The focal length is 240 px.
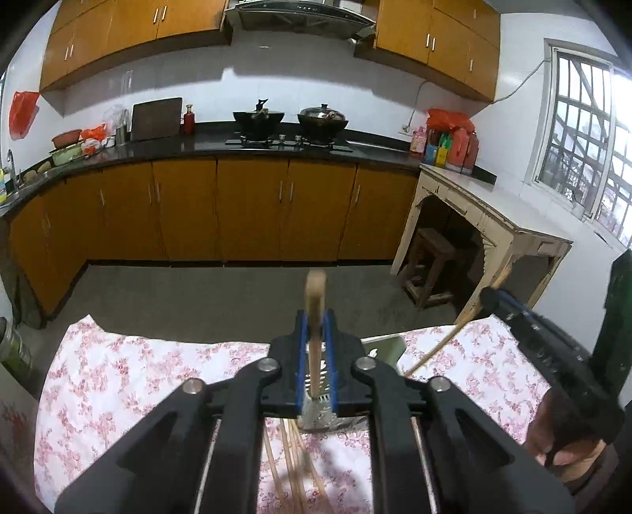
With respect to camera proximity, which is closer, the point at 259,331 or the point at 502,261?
the point at 502,261

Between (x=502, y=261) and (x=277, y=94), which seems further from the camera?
(x=277, y=94)

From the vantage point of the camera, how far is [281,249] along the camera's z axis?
4.971 feet

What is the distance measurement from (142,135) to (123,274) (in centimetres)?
101.2

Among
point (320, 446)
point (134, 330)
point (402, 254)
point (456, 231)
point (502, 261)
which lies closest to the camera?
point (320, 446)

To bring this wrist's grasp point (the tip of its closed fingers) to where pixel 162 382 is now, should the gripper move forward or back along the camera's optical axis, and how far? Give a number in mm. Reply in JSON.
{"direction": "forward", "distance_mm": 162}

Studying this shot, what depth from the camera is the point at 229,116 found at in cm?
142.5

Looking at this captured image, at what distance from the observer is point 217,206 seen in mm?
1253

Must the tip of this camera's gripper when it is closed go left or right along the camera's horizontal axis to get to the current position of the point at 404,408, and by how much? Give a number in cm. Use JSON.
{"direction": "right", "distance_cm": 2.7}

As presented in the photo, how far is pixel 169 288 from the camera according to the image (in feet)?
4.120

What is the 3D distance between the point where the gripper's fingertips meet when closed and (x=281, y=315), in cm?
116.8

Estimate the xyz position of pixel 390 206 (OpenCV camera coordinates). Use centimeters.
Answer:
(47.0, -32.2, 145.2)

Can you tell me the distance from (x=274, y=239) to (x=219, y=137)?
761mm

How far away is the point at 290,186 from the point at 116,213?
1107 mm

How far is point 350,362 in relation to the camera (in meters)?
0.086

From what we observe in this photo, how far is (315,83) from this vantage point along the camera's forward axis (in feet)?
4.595

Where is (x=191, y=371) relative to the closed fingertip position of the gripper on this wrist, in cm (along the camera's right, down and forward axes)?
(-20.0, 14.8, 19.4)

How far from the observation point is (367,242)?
62.90 inches

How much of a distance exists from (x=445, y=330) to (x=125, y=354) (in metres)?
0.654

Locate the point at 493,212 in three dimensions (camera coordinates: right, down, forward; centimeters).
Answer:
(71.7, -18.4, 77.5)

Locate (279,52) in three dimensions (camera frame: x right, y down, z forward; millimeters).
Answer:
(-252, -1421, 1219)

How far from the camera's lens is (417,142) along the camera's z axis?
168.6cm

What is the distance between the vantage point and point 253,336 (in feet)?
3.657

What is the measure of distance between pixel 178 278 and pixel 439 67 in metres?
2.219

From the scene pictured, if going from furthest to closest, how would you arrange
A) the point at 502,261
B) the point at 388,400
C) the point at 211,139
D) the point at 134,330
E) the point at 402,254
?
the point at 402,254 → the point at 211,139 → the point at 134,330 → the point at 502,261 → the point at 388,400

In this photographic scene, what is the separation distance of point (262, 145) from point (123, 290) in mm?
1214

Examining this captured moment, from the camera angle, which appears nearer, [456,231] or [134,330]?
[134,330]
